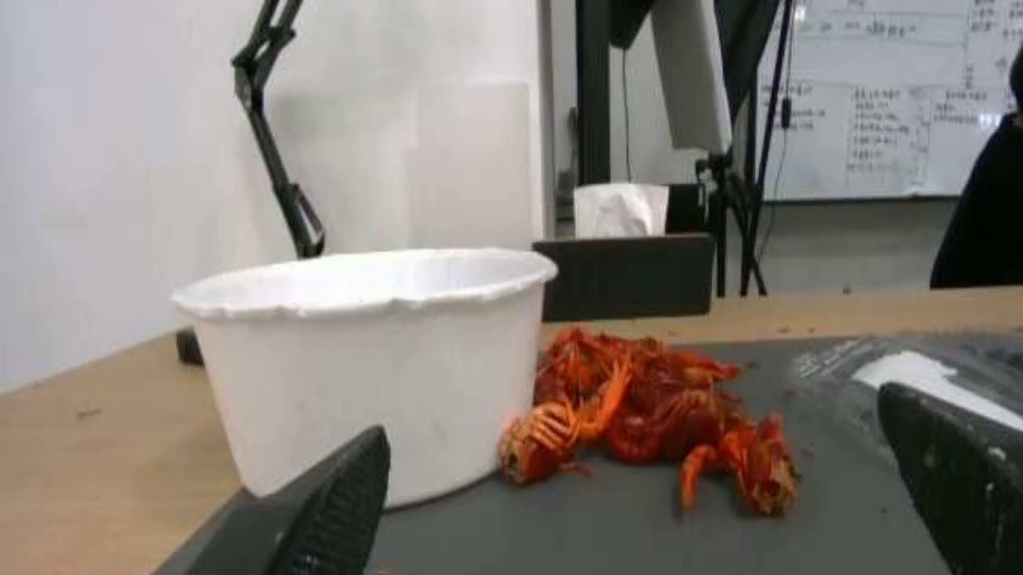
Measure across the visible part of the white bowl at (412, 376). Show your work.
Real size ≈ 17.9 cm
Endpoints: (213, 390), (534, 369)
Size in the image = √((534 - 213)² + (390 - 369)²) = 322 px
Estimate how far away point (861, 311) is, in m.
0.765
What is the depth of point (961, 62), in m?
2.611
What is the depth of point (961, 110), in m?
2.658
